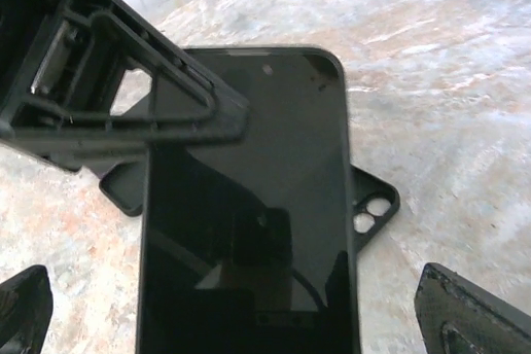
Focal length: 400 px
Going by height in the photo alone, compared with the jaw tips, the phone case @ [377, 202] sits higher.
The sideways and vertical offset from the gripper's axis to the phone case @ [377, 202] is 4.2 inches right and 3.8 inches down.
